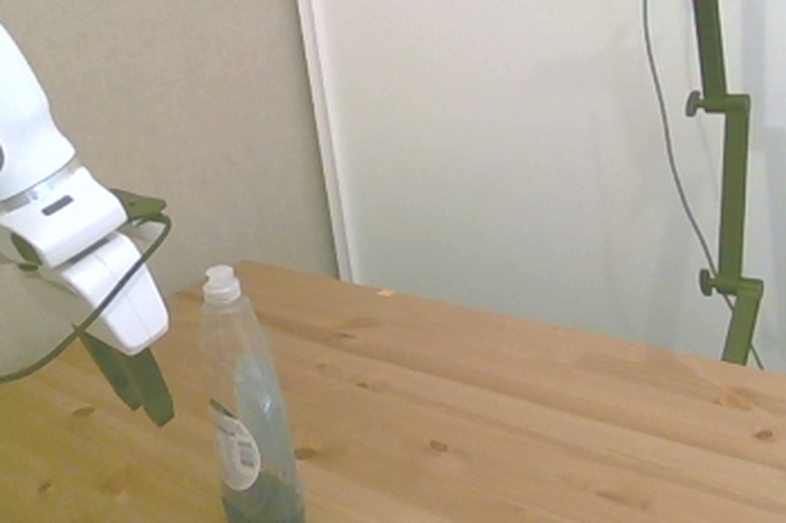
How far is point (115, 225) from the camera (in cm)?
59.7
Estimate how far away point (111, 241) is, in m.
0.596
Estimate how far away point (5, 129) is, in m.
0.587
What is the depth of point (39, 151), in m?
0.607
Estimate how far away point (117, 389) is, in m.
0.731
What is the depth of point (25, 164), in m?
0.600
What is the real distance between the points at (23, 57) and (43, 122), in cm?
4.7
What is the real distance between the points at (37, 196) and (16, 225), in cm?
2.4
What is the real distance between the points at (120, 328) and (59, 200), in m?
0.098
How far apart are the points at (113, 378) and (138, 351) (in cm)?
10.0
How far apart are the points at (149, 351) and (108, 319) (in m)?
0.079
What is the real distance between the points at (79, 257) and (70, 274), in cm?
1.4
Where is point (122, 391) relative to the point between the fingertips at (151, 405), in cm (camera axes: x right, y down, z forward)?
-2.9, -0.6, 1.9
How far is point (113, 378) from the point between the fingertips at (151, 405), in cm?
4.2
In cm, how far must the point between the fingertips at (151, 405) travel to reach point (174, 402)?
4.5
